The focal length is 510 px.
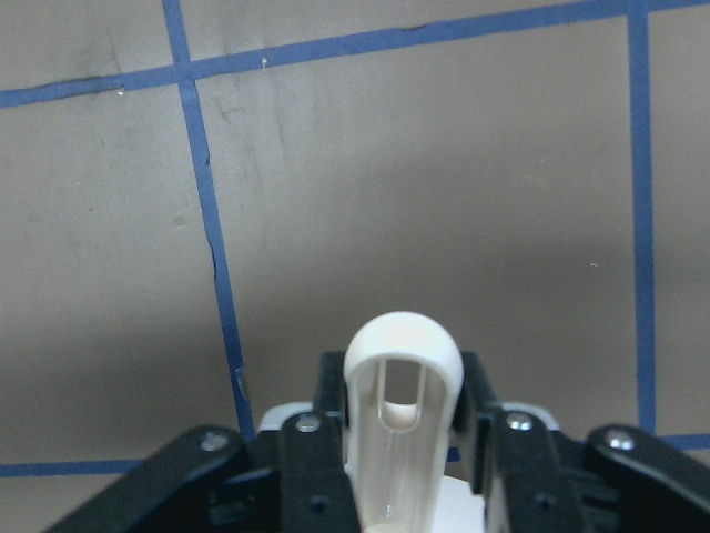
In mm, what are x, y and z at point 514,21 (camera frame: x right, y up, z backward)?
(78, 122, -258)

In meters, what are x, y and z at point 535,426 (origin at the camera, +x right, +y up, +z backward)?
(0.035, -0.033, -0.104)

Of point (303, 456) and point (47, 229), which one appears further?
point (47, 229)

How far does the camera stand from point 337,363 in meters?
0.144

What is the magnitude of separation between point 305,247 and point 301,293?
2.7cm

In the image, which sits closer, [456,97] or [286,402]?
[456,97]

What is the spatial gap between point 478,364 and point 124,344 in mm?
245

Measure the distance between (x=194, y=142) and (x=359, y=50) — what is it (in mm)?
104

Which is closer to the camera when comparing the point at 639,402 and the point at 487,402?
the point at 487,402

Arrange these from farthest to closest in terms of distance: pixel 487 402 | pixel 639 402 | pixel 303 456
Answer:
pixel 639 402, pixel 487 402, pixel 303 456

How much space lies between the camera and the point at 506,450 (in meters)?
0.095

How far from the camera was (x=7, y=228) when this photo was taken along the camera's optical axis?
307mm

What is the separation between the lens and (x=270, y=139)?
281 millimetres

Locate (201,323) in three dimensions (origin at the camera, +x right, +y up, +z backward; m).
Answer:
(-0.094, -0.035, -0.305)

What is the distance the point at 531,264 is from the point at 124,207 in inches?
9.15

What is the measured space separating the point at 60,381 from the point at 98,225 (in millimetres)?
105

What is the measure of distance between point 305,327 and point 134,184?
0.127 meters

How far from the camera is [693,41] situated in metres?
0.250

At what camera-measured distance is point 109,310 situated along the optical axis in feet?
1.016

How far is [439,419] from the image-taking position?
0.143 meters

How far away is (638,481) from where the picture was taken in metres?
0.096

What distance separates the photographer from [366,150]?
277 millimetres

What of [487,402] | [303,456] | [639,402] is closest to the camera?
[303,456]
